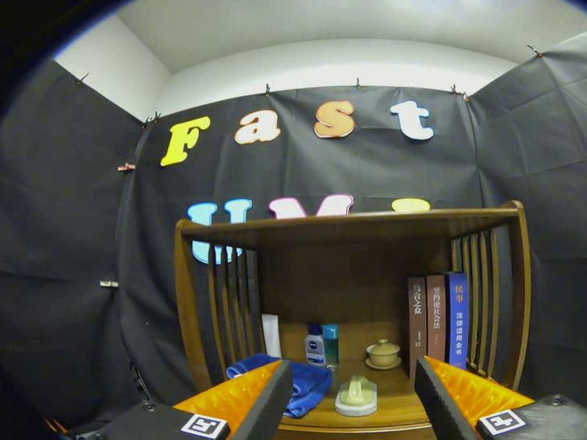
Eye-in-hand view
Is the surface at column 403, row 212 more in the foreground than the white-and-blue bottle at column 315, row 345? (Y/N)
Y.

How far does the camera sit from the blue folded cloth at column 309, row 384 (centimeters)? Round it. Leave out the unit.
39

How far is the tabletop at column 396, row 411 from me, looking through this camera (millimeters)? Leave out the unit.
304

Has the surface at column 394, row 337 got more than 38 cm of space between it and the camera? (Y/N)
Y.

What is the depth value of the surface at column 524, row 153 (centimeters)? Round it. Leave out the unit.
79

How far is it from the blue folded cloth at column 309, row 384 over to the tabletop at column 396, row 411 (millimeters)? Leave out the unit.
171

